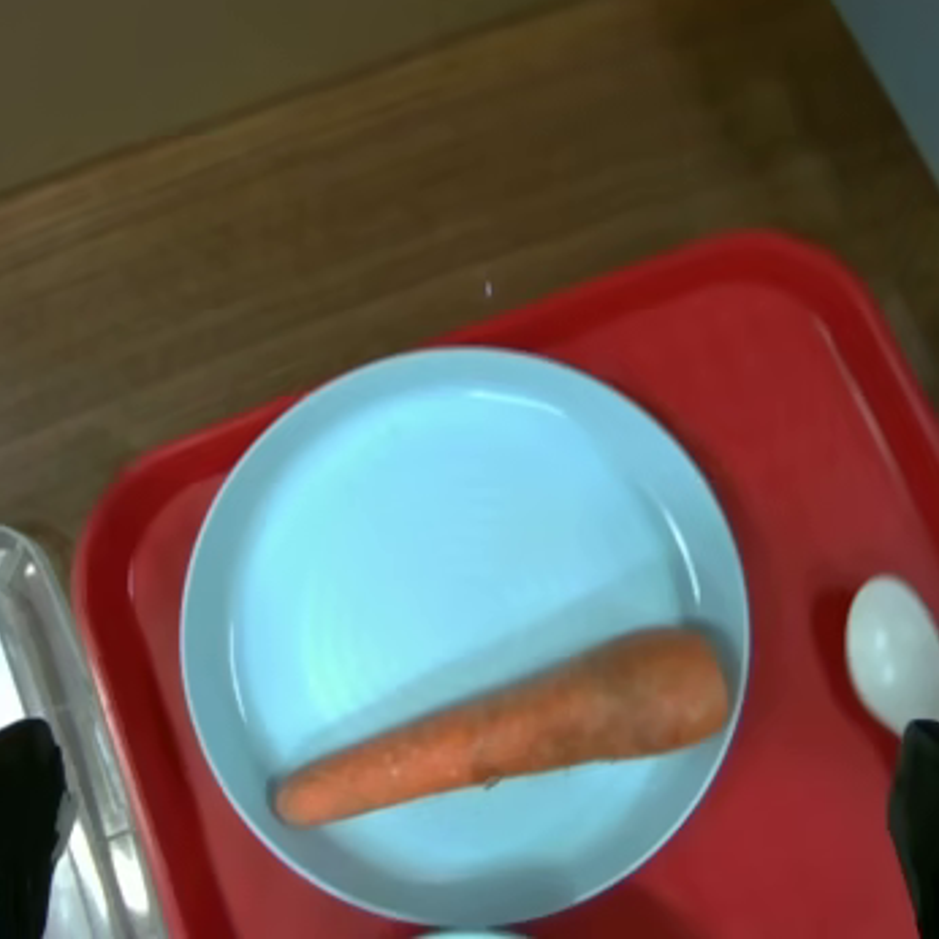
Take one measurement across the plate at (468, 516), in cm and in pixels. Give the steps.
True size ≈ 18.4 cm
Edges: (183, 636), (747, 636)
Size in the image = 747 - 183 = 564 px
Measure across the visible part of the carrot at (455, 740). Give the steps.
True size ≈ 14.3 cm
Edges: (280, 784), (720, 674)
Size in the image = sqrt((720 - 280)^2 + (784 - 674)^2) = 454 px
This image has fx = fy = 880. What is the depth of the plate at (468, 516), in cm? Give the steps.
Depth = focal length * true size / size in the image = 880 * 18.4 / 564 = 28.7 cm
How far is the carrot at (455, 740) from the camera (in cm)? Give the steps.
Depth = focal length * true size / size in the image = 880 * 14.3 / 454 = 27.7 cm
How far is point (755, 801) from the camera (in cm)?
29.3
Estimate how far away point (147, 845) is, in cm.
28.0
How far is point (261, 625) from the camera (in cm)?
30.1
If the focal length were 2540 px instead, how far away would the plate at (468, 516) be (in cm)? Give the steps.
Depth = focal length * true size / size in the image = 2540 * 18.4 / 564 = 82.9 cm
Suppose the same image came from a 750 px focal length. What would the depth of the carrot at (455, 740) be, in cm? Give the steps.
Depth = focal length * true size / size in the image = 750 * 14.3 / 454 = 23.6 cm
